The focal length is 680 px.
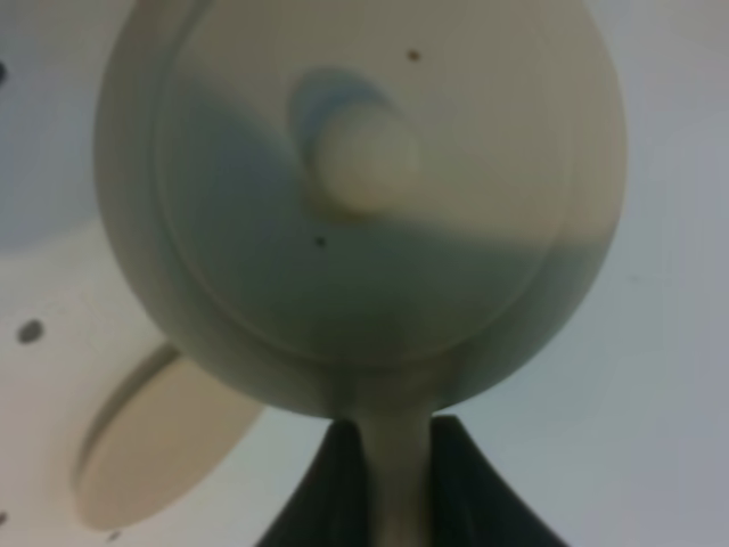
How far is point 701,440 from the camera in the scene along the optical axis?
0.489 m

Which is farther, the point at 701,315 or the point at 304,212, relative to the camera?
the point at 701,315

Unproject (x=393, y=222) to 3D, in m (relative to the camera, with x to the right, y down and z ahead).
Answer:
(0.008, -0.013, 0.163)

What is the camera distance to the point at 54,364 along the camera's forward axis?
0.200 metres

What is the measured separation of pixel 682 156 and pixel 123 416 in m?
0.278

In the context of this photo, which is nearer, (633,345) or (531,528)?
(531,528)

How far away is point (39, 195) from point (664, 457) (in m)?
0.466

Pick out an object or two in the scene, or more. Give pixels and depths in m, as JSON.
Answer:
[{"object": "flat tan disc", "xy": [161, 450], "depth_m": 0.286}, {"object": "squat beige-tan matte teapot", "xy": [359, 218], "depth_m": 0.162}]

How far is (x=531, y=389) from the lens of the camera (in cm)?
41.7

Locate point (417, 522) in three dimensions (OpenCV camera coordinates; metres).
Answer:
(0.008, 0.036, 0.103)

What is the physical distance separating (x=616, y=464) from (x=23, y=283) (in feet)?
1.410

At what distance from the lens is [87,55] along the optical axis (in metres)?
0.148

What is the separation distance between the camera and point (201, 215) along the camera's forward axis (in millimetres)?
160

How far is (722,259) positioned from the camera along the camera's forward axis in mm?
385

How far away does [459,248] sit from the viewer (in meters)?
0.165

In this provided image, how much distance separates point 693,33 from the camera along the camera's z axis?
11.73 inches

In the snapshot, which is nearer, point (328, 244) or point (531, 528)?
point (531, 528)

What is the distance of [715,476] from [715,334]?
0.529 feet
